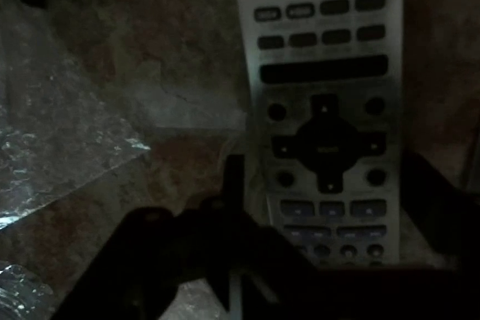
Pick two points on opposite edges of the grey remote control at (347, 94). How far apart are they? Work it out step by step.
Physical size ≈ 5.1 cm
Opposite edges: (249, 94), (401, 94)
Apparent size = 401 − 249 = 152 px
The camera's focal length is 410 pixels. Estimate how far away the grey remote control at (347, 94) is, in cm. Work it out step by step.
Distance from the camera = focal length × physical size ÷ apparent size = 410 × 5.1 ÷ 152 = 13.8 cm
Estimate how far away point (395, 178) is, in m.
0.15
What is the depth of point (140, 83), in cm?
18.1
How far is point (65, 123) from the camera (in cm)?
19.5
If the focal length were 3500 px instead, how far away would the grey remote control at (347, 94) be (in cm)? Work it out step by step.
Distance from the camera = focal length × physical size ÷ apparent size = 3500 × 5.1 ÷ 152 = 117.4 cm
